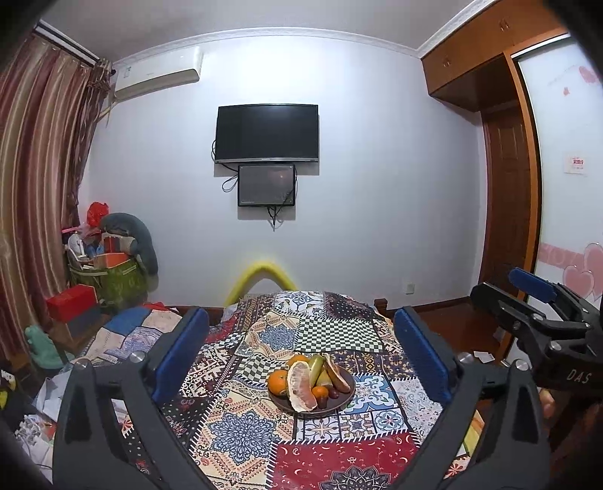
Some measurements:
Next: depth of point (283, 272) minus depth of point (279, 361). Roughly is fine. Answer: Approximately 4 feet
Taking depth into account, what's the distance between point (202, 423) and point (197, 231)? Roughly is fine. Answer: Approximately 5 feet
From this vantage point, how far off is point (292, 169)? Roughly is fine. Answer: Approximately 5 feet
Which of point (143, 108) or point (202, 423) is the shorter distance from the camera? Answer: Point (202, 423)
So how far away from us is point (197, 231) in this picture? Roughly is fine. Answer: Approximately 5 feet
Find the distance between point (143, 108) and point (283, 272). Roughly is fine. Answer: Approximately 6 feet
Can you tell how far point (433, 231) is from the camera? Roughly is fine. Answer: Approximately 6 feet
